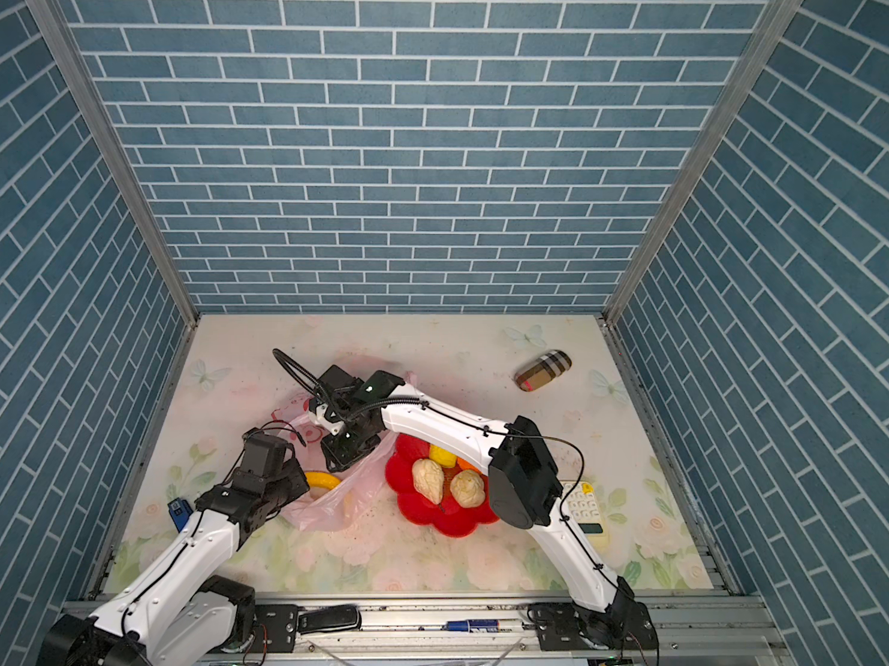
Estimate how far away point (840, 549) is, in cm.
64.6
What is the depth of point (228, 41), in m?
0.77
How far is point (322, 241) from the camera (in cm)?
108.6
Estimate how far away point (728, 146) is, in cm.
86.1
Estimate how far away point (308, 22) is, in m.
0.74
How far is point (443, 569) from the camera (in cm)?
82.1
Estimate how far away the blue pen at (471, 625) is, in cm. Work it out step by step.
Edge pixels: (442, 625), (500, 625)
Actual size ≈ 9.8 cm
Size in pixels = 500 − 442 = 58 px
Focal length ≈ 440 px
Distance = focal length × actual size / size in pixels = 440 × 9.8 / 58 = 74.3 cm
